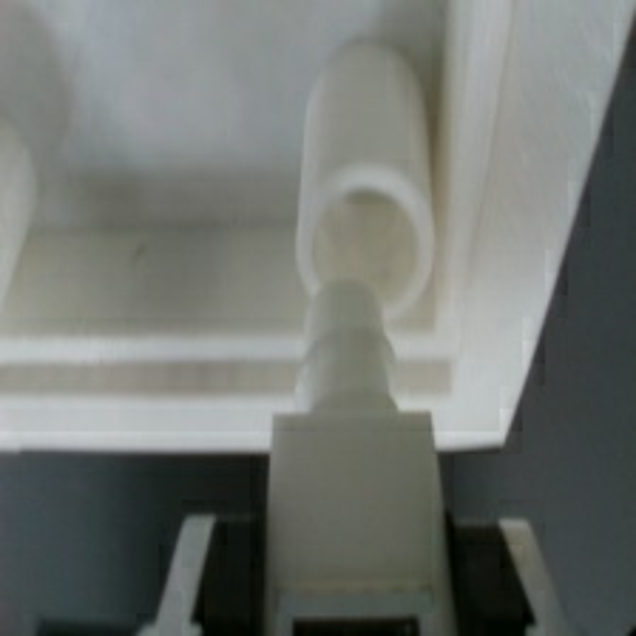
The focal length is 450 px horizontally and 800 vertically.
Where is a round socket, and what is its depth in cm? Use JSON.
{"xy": [370, 214], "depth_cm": 12.2}
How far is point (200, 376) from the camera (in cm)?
14.3
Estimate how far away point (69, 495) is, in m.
0.253
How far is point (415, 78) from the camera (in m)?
0.112
